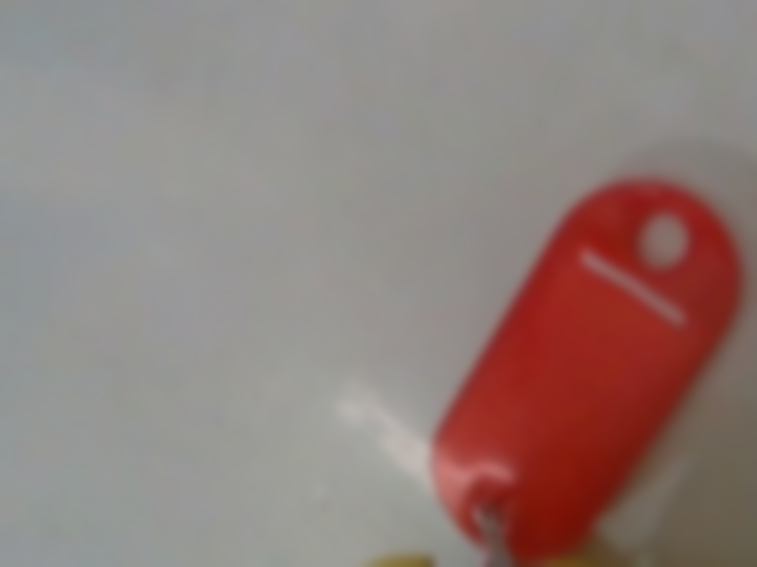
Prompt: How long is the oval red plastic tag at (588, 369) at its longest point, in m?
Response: 0.044 m

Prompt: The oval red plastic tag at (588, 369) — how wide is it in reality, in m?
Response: 0.023 m

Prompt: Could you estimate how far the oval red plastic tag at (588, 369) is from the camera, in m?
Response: 0.093 m

